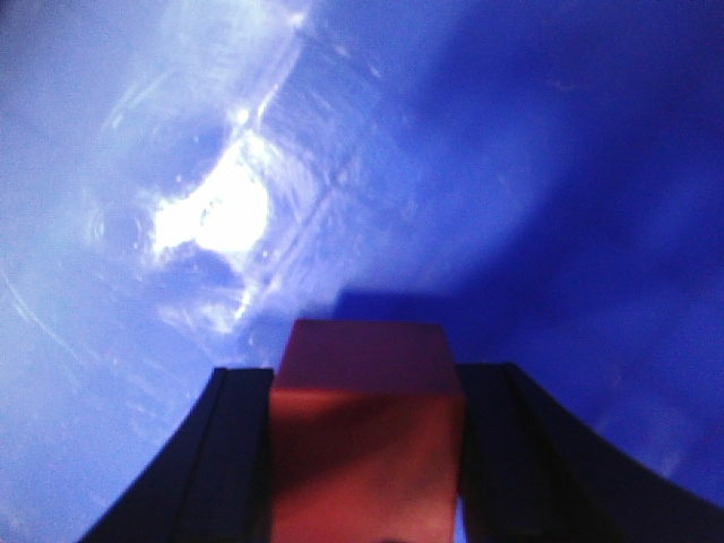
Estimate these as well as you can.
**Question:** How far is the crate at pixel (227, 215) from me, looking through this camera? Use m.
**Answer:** 0.162 meters

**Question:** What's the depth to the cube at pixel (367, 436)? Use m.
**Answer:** 0.093 meters

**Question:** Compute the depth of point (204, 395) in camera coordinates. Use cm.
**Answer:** 10.1 centimeters

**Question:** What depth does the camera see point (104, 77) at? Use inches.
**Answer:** 6.3 inches

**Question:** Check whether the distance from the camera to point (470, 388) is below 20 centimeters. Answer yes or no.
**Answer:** Yes

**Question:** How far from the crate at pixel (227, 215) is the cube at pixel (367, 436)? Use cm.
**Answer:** 9.0 centimeters

